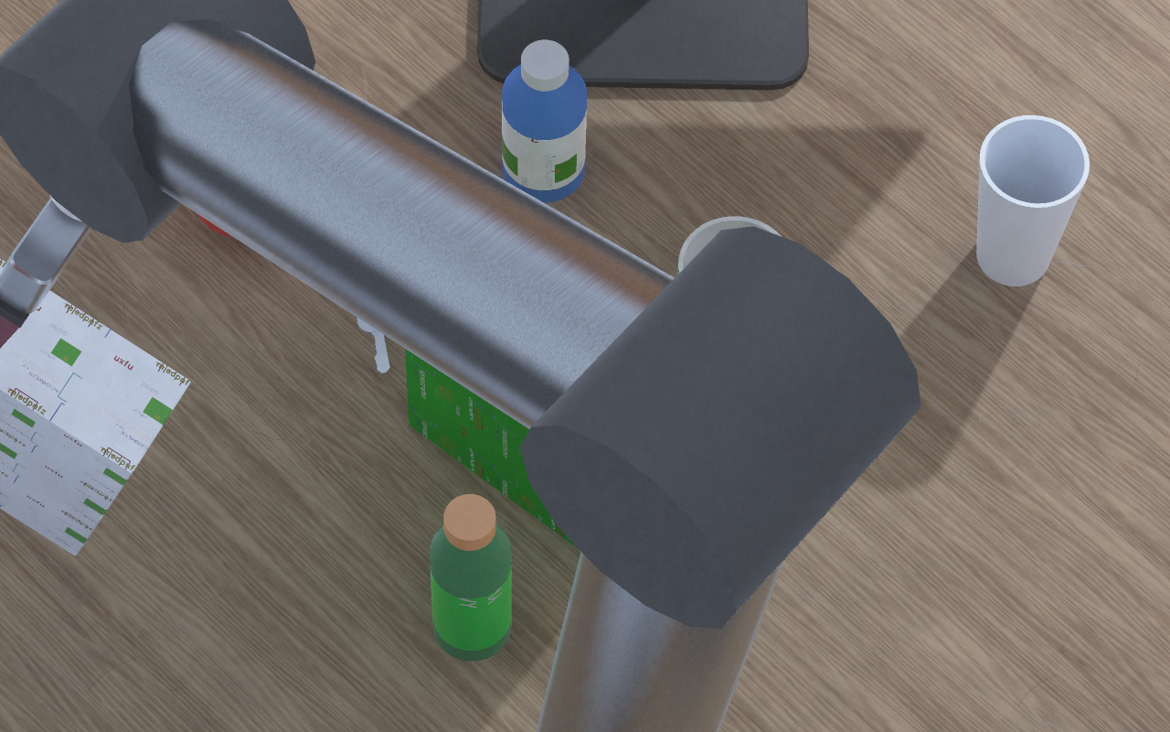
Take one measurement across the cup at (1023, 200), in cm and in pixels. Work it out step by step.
True size ~ 6.2 cm
Edges: (978, 199), (1076, 202)
Apparent size = sqrt((1076 - 978)**2 + (202 - 199)**2) = 98 px
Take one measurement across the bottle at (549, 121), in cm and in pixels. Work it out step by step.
True size ~ 5.3 cm
Edges: (502, 121), (586, 121)
Apparent size = 586 - 502 = 84 px
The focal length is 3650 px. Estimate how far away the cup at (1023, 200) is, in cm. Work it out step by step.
Distance from the camera = focal length * true size / apparent size = 3650 * 6.2 / 98 = 230.9 cm
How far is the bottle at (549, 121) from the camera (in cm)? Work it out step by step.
Distance from the camera = focal length * true size / apparent size = 3650 * 5.3 / 84 = 230.3 cm
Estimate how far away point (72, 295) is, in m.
2.33
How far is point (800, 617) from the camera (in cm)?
222.6
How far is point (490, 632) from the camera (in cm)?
218.0
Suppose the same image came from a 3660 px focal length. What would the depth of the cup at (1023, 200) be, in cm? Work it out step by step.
Distance from the camera = focal length * true size / apparent size = 3660 * 6.2 / 98 = 231.6 cm
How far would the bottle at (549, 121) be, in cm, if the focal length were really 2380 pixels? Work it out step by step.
Distance from the camera = focal length * true size / apparent size = 2380 * 5.3 / 84 = 150.2 cm
